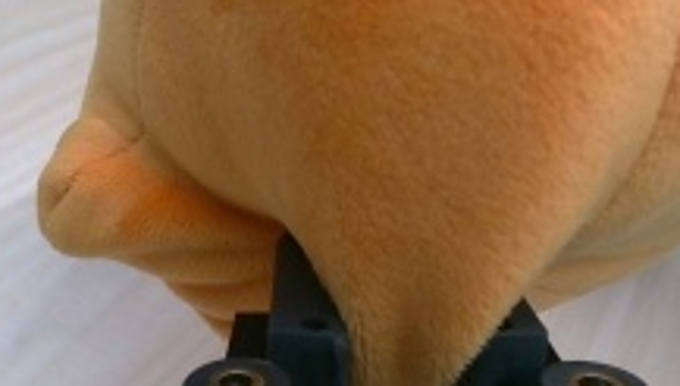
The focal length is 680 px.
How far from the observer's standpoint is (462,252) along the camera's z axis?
7.6 centimetres

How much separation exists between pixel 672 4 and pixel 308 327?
0.05 metres

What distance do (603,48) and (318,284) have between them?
43mm

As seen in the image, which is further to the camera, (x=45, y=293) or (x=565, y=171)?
(x=45, y=293)

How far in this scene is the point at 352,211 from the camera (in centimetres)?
7.9

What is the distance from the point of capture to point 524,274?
0.08 m

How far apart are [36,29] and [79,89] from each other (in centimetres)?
3.9

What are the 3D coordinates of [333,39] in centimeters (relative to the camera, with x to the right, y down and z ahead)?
(-0.1, -1.6, 7.4)

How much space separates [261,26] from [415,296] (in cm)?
3.5

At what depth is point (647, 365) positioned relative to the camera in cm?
27.4

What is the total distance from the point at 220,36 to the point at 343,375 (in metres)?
0.04

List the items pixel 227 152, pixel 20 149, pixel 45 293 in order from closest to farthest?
1. pixel 227 152
2. pixel 45 293
3. pixel 20 149

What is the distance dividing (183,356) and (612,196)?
0.15 metres

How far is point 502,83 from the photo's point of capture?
70mm

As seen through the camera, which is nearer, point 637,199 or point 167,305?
point 637,199

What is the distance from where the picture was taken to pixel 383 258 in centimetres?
8.0

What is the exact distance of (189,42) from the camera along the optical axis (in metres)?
0.09

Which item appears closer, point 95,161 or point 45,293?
point 95,161

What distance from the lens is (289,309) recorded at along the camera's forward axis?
8.1 cm

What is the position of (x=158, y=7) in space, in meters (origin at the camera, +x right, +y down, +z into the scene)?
(-0.023, -0.023, 0.087)

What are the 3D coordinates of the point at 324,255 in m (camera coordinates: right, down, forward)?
(-0.002, 0.008, 0.083)

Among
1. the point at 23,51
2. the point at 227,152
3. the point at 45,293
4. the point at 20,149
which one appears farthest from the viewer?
the point at 23,51

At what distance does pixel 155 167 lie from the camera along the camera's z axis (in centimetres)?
9.9
